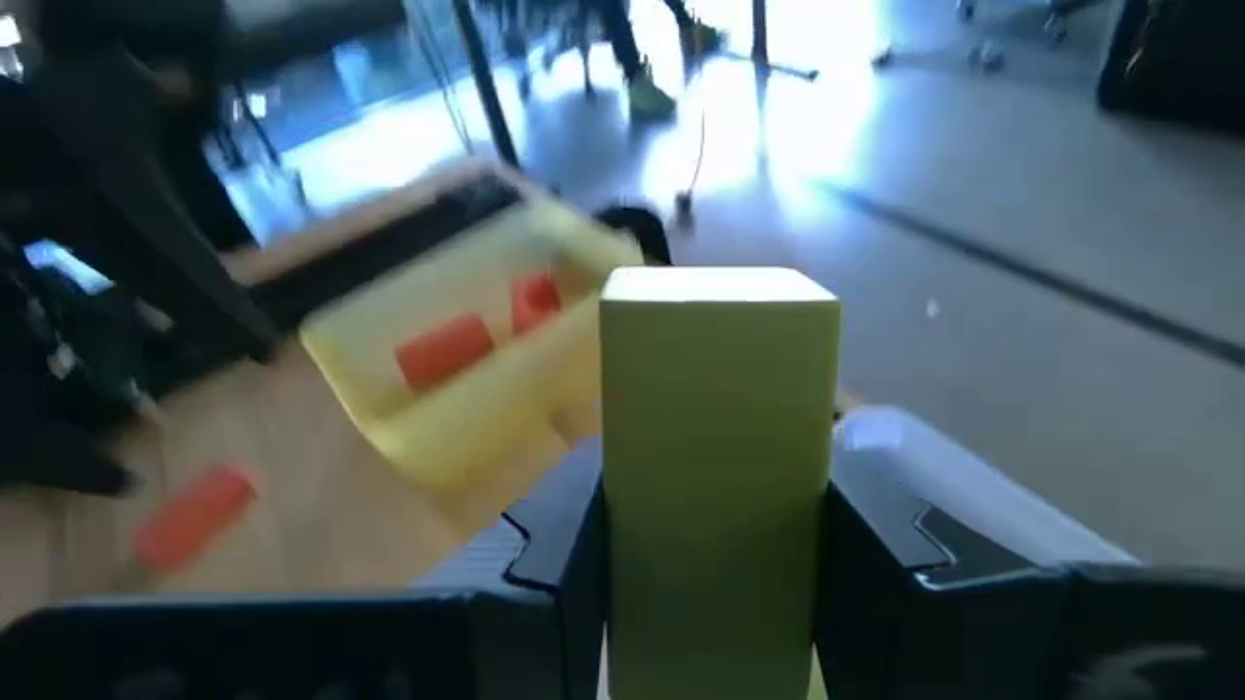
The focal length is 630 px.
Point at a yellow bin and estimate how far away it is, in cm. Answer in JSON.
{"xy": [448, 430], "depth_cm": 34.2}
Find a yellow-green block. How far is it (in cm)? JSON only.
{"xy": [720, 333], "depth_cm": 7.5}
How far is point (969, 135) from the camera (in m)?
2.209
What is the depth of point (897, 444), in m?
0.273
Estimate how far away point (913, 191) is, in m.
2.019
